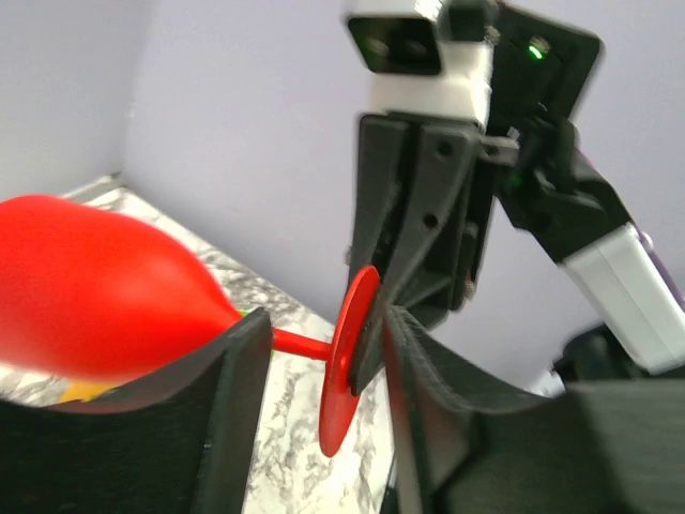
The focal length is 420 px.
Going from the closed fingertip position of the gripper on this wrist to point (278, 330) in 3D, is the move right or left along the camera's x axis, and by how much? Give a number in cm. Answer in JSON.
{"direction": "left", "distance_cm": 2.0}

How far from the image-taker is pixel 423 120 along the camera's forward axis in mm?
200

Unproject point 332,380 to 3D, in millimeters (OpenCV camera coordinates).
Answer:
(-6, 48, 169)

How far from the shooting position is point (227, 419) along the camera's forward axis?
0.09 metres

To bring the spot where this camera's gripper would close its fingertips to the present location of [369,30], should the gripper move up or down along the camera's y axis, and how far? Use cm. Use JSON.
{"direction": "up", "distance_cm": 12.2}

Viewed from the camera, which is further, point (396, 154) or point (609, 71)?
point (609, 71)

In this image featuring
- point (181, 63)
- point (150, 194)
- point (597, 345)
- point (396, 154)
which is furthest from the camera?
point (150, 194)

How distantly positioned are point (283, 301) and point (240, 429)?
2.418 feet

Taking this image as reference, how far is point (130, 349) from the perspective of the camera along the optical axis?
5.82 inches

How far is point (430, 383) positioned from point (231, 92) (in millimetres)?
752

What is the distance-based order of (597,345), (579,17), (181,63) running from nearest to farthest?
(597,345)
(579,17)
(181,63)

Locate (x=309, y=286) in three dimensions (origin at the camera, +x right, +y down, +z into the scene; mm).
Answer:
(-76, 49, 876)

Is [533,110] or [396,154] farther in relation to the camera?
[533,110]

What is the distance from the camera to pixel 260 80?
0.70 metres

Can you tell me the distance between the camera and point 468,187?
0.20 metres

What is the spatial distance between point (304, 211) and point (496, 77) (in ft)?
1.91

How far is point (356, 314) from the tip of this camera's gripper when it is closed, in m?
0.03

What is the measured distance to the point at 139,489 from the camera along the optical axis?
59 millimetres

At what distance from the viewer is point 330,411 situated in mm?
169

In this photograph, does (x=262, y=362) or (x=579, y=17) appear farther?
(x=579, y=17)

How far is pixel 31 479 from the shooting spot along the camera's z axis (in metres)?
0.04

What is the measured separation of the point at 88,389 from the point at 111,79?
507mm

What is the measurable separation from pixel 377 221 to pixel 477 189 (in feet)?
0.19

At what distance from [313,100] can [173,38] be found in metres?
0.27

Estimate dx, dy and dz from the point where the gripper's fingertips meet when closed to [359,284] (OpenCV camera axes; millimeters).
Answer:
(12, -9, 27)

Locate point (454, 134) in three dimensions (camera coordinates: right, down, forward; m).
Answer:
(0.048, -0.057, 0.185)

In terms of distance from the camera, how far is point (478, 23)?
6.81 inches
